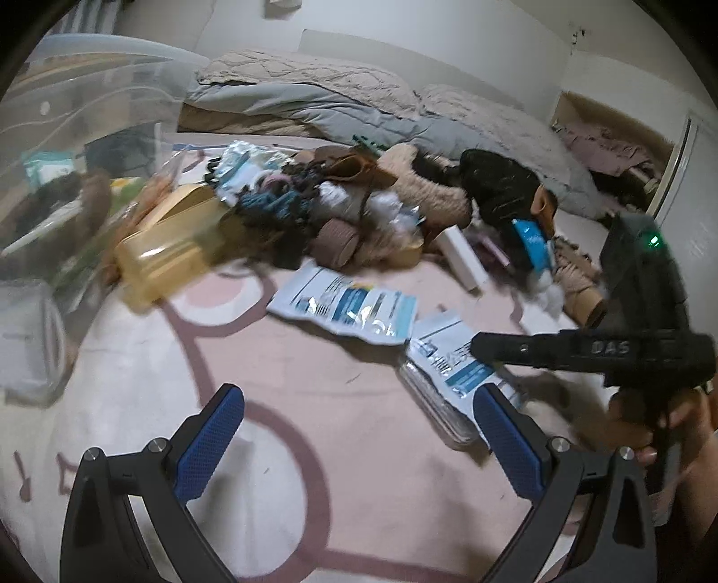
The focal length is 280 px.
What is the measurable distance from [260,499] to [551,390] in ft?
0.740

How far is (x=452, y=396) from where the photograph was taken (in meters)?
0.149

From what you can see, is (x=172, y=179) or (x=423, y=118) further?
(x=423, y=118)

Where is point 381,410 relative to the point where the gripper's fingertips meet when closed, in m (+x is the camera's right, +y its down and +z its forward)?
(0.015, 0.024, 0.019)

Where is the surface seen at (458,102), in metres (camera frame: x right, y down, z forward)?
(0.349, -0.695, 0.697)

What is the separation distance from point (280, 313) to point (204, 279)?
7.6 cm

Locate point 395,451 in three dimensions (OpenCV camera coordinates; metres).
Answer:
(0.021, 0.077, 0.132)

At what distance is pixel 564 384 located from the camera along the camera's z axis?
189mm

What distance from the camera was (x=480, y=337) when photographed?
0.563 feet

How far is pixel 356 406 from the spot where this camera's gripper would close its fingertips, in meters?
0.027

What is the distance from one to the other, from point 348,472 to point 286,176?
23.1 centimetres

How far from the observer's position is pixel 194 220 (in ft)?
0.628

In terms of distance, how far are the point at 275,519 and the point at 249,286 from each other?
0.535 feet

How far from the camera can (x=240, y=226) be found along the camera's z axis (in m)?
0.196

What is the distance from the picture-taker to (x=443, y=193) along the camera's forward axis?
255 mm

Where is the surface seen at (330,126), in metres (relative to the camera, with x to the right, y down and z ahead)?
(-0.066, -0.480, 0.617)

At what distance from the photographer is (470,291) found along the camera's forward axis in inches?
10.17

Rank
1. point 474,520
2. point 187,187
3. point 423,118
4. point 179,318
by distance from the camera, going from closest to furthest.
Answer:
point 474,520
point 179,318
point 187,187
point 423,118

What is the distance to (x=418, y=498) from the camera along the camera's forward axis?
113mm

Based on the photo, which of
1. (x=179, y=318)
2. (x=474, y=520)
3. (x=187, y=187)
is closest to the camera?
(x=474, y=520)

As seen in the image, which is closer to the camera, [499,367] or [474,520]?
[474,520]

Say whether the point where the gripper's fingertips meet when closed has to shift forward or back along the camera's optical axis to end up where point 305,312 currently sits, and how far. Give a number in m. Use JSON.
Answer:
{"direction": "forward", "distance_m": 0.055}

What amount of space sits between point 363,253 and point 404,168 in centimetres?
10.7

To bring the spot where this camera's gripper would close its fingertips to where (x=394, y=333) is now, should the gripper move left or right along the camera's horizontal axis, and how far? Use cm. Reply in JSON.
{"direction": "right", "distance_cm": 2.6}

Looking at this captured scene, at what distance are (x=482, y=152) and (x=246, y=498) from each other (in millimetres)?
379

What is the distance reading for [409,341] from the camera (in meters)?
0.179

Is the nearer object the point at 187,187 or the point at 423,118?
the point at 187,187
